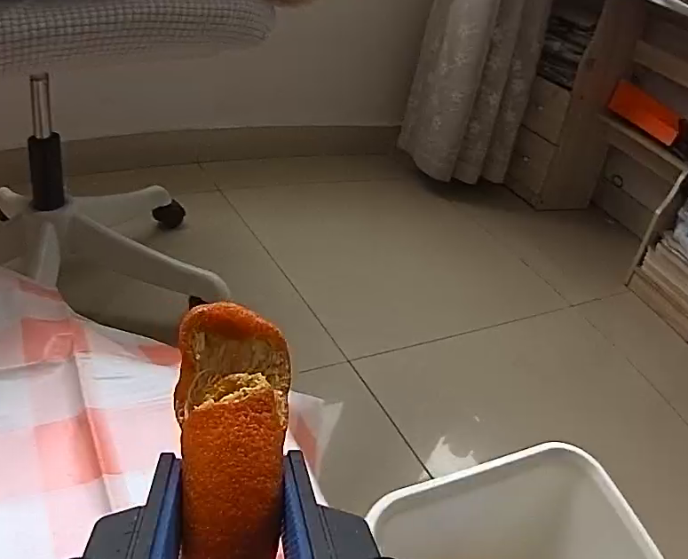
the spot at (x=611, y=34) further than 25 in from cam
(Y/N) Y
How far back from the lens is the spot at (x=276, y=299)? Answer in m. 0.945 m
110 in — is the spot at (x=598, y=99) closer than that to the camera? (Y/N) Y
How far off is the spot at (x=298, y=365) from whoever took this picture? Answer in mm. 823 mm
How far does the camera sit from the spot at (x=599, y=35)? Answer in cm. 130.4 cm
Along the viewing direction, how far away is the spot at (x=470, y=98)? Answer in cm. 133.8 cm
